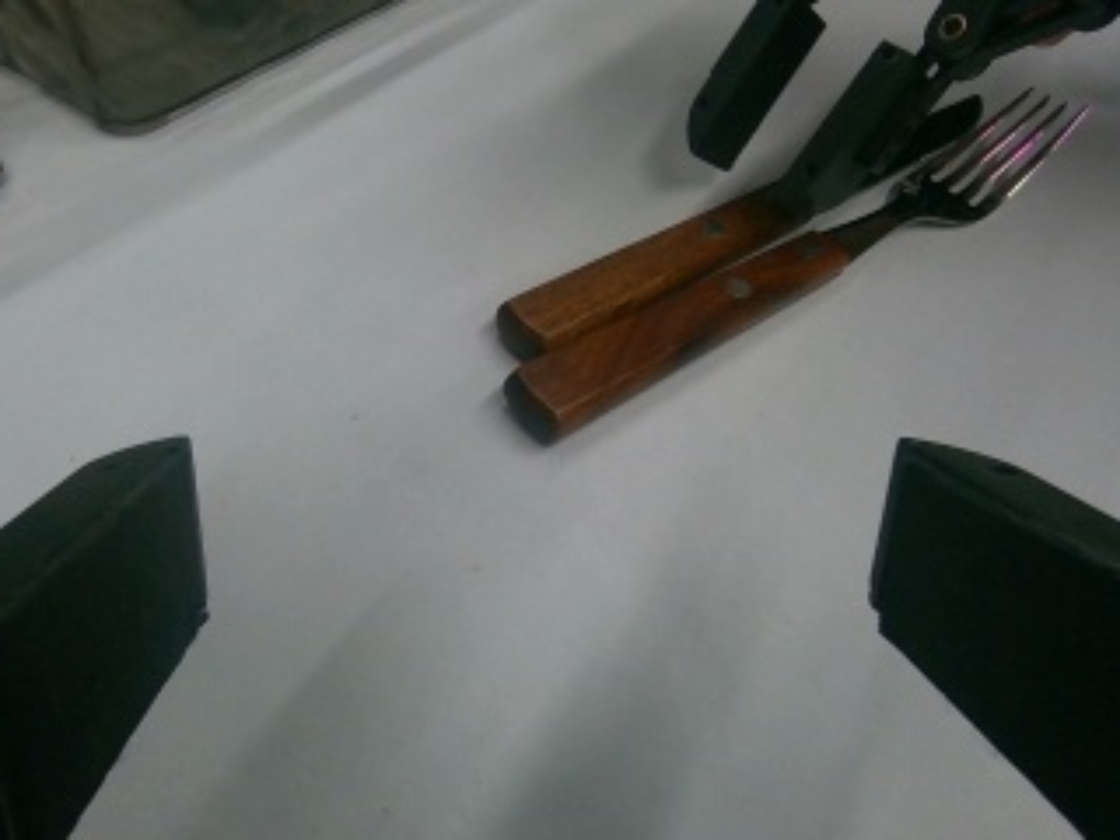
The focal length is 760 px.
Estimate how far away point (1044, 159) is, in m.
0.246
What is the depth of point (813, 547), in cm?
14.9
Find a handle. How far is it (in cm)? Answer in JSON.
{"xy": [589, 376], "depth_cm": 15.9}
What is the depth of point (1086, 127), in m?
0.262
